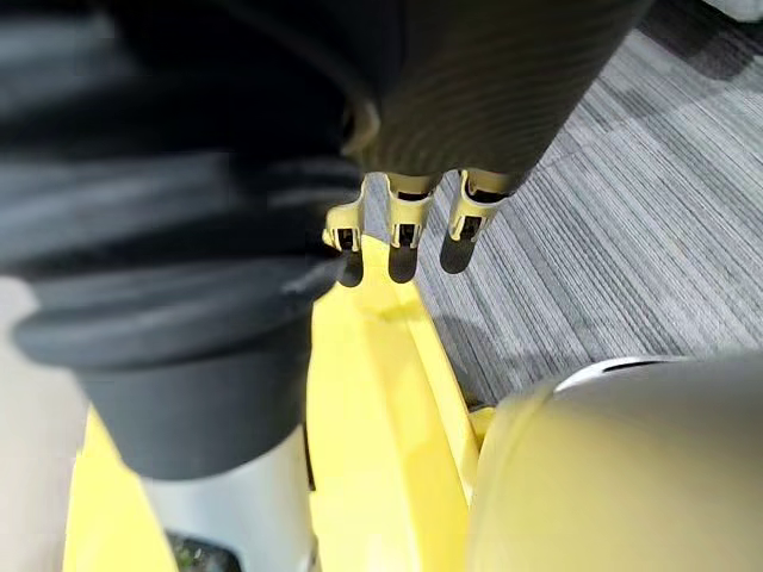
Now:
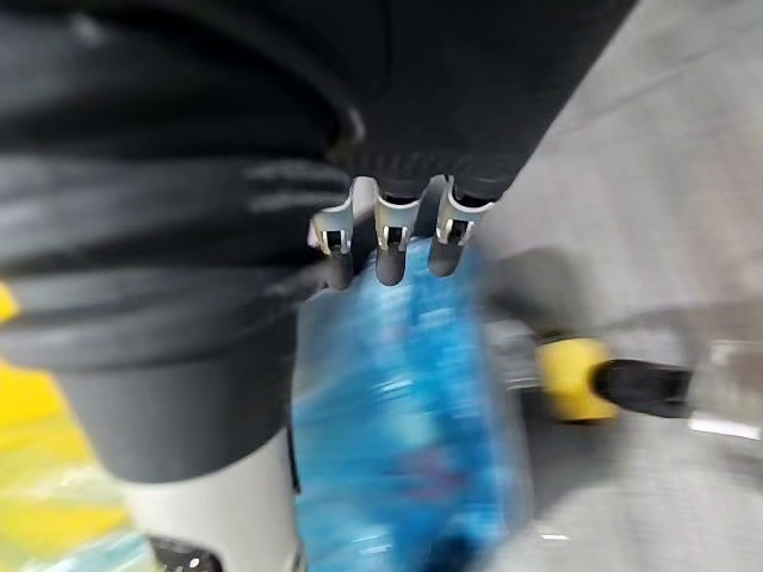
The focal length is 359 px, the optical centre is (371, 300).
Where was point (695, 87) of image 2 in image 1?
[541, 195]
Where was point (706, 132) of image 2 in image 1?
[553, 231]
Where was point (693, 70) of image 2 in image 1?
[538, 181]
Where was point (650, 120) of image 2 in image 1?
[509, 218]
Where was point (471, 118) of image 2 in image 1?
on the gripper
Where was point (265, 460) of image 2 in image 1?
on the gripper
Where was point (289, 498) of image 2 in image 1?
on the gripper
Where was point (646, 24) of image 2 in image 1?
hidden
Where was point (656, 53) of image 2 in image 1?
hidden
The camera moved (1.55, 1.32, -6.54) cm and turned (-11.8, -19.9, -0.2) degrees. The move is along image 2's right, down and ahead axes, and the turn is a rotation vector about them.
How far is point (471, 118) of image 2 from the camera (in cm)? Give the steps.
Same point in image 1: it moves with the camera, so can't triangulate
Depth by eye ≈ 6.3 cm
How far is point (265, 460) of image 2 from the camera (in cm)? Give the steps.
Same point in image 1: it moves with the camera, so can't triangulate
Depth by eye ≈ 6.2 cm
